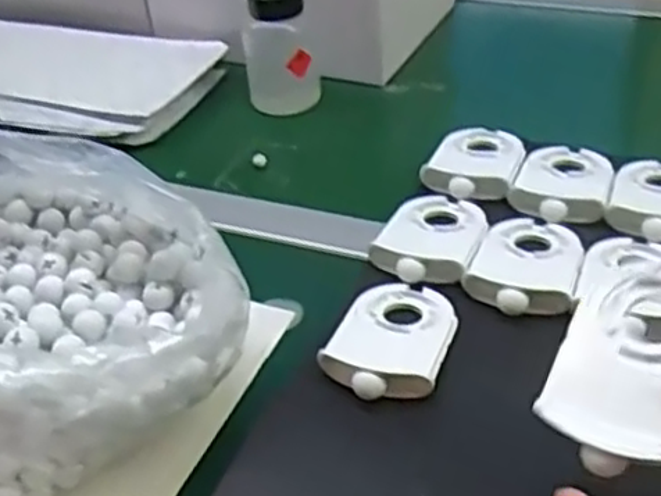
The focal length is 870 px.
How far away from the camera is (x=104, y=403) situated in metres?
0.38

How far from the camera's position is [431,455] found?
40.6cm

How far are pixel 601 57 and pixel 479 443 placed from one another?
5.563ft

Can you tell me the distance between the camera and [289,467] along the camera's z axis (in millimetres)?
398

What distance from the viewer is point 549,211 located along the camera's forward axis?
1.738 ft

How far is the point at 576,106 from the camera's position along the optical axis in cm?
197.4

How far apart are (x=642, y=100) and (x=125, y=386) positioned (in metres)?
1.75

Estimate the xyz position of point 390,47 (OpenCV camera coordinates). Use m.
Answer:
(0.054, -0.180, 0.780)

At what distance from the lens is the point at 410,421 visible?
0.42 m

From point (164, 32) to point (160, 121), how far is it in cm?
17.6

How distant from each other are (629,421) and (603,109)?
1.76 metres

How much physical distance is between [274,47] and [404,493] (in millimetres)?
455

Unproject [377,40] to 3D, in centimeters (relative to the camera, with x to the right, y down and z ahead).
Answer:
(4.1, -18.0, 75.4)

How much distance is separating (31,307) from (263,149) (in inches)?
11.54

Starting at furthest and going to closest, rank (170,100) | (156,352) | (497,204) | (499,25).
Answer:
(499,25) → (170,100) → (497,204) → (156,352)

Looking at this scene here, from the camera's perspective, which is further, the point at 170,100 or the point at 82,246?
the point at 170,100

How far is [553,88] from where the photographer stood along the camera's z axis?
1.98 m

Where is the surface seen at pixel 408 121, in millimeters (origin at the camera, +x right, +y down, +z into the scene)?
(71, -114, 783)

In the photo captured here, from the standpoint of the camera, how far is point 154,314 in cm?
45.7

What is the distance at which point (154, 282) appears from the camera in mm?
462

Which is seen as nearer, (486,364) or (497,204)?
(486,364)

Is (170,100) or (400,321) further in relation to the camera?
(170,100)

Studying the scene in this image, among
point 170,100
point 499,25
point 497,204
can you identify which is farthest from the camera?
point 499,25
